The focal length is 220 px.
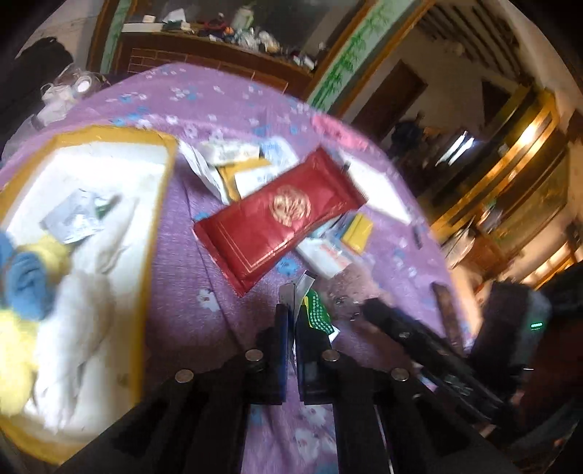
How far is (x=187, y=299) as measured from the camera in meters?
0.166

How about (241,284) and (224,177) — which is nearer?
(241,284)

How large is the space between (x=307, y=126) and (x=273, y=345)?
1.917 feet

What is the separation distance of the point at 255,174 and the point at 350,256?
156 mm

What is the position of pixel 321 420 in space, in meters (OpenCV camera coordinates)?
(0.028, 0.141, 0.146)

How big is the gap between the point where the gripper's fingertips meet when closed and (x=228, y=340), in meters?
0.067

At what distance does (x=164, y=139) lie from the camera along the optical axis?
20.2 cm

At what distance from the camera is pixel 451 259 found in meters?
2.072

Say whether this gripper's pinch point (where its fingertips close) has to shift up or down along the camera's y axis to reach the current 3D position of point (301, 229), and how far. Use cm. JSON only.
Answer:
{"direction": "up", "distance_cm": 5.5}

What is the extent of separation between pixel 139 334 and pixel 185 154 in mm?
176

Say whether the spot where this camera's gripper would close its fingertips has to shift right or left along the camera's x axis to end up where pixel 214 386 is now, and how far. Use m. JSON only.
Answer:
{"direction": "left", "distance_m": 0.024}

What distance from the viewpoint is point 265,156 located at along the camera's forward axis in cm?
30.4

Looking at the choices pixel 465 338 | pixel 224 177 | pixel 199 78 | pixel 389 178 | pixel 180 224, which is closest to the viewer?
pixel 180 224

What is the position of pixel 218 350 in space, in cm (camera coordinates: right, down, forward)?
(-5.3, 7.6, 15.4)

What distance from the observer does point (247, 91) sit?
20.33 inches

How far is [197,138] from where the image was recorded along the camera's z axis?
0.283 metres

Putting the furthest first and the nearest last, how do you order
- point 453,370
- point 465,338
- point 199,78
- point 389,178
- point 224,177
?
1. point 389,178
2. point 199,78
3. point 465,338
4. point 224,177
5. point 453,370

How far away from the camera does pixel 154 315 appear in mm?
145

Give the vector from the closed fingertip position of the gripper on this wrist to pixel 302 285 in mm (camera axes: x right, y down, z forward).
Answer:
(8, -16, -7)

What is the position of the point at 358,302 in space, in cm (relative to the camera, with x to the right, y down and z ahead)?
(5.7, 4.1, 17.3)

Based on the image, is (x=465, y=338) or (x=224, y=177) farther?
(x=465, y=338)

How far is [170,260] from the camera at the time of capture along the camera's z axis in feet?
0.582

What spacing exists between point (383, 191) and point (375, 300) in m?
0.427

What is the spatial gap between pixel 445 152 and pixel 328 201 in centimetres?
406.9

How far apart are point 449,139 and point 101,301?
4.237 m

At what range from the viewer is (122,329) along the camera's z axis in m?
0.120

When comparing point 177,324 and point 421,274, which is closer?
point 177,324
